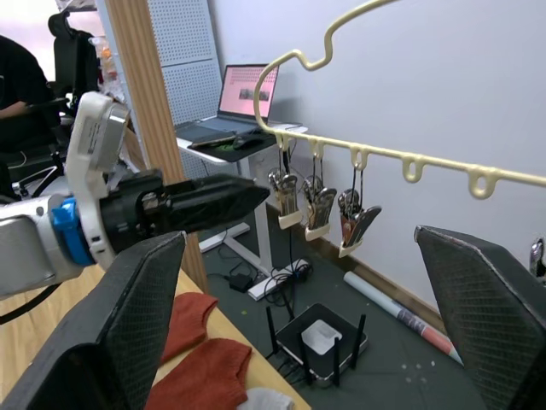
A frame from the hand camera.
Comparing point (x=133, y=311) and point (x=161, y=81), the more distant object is point (x=161, y=81).
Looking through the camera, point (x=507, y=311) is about 0.07 m away.
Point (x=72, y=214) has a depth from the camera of 0.21 m.
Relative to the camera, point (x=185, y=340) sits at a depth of 0.39 m.
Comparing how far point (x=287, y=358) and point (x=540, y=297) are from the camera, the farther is point (x=287, y=358).
